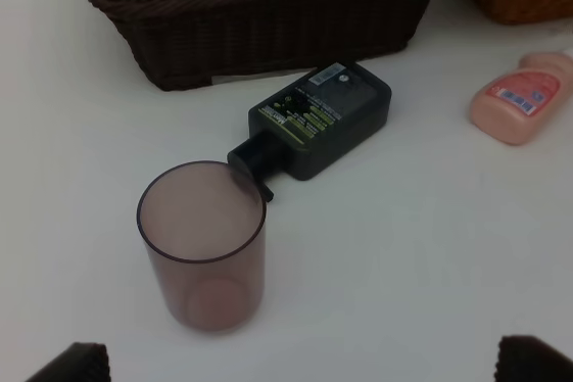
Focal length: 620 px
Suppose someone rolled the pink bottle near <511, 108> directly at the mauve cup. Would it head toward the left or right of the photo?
Left.

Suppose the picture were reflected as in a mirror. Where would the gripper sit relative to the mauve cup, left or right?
Left.

